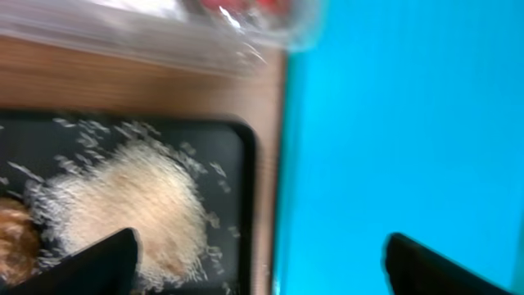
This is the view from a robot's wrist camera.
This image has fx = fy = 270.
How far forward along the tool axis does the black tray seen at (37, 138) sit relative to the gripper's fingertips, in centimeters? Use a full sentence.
Counting only the direction the gripper points, the black tray seen at (37, 138) is ahead of the jaw tips by 11.8 centimeters.

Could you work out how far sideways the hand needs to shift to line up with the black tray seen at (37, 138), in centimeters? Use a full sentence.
In the left-right direction, the black tray seen at (37, 138) is displaced from the claw by 17.7 centimeters left.

